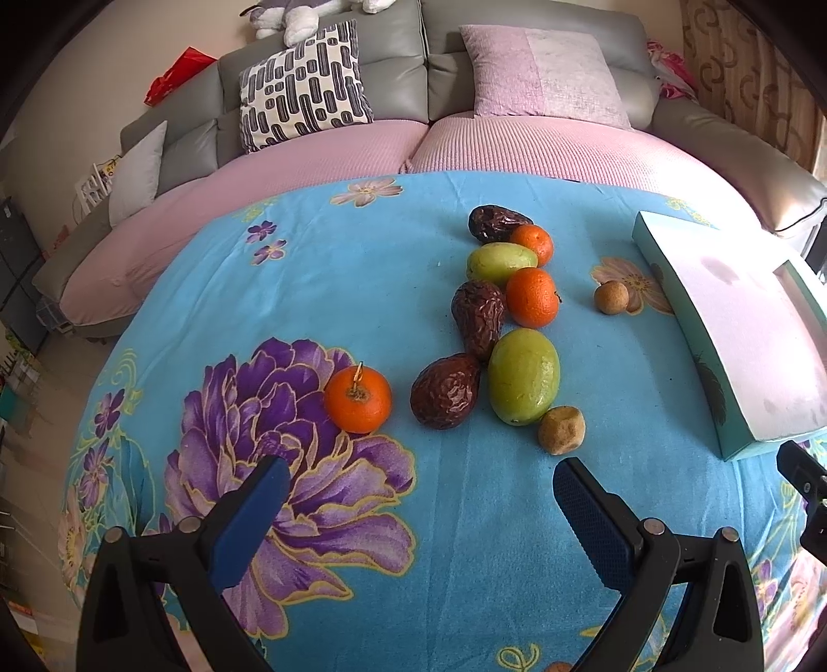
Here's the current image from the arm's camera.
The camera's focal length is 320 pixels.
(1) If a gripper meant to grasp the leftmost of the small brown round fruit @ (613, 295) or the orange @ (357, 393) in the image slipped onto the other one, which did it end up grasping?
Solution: the small brown round fruit
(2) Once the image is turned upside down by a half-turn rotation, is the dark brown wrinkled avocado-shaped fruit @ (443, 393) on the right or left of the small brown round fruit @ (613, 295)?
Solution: right
